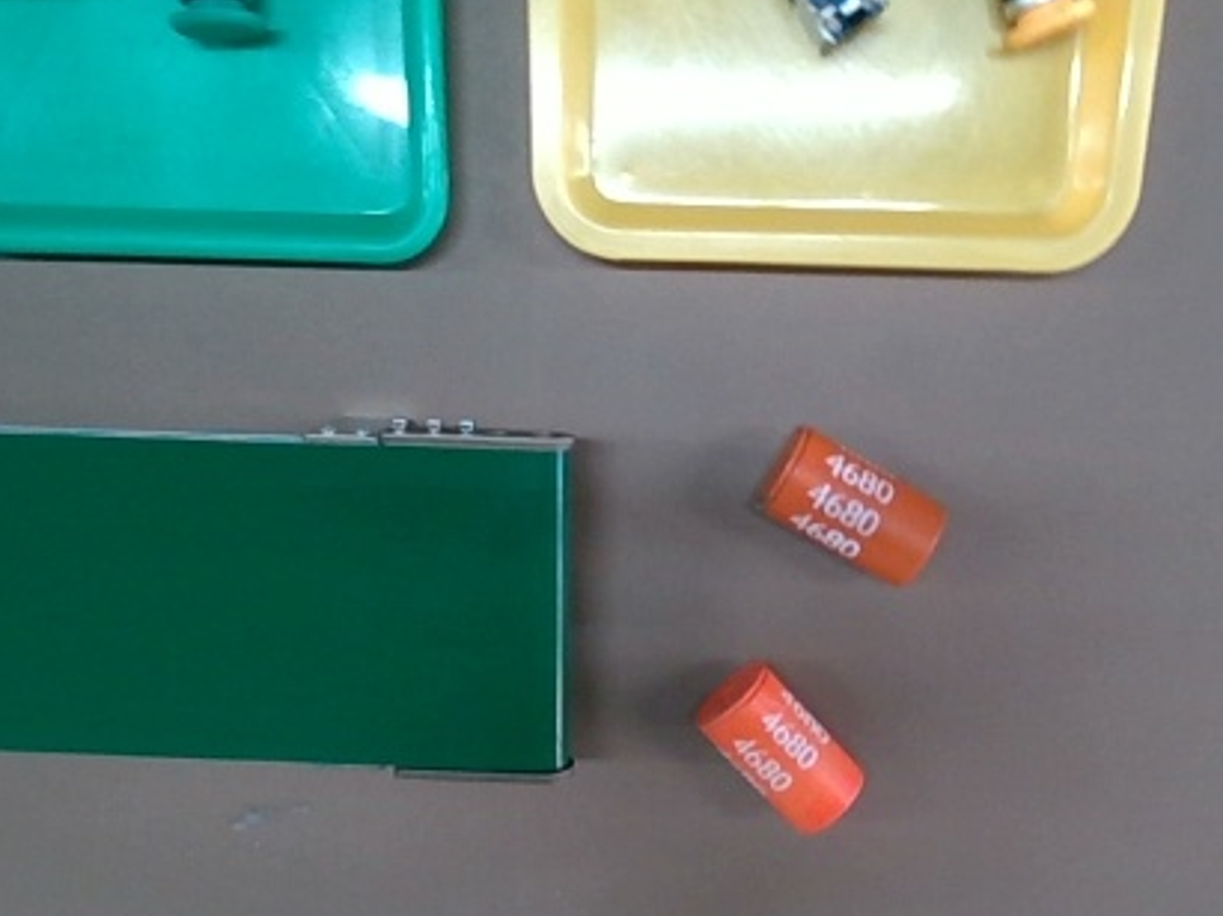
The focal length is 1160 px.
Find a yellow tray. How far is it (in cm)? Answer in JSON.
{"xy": [852, 176], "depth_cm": 52.3}
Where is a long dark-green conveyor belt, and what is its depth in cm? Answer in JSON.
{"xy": [147, 590], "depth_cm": 51.1}
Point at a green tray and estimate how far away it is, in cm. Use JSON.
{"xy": [165, 165], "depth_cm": 52.1}
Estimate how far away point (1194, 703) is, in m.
0.60
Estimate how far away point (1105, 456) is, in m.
0.56
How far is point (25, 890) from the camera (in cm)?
63.6
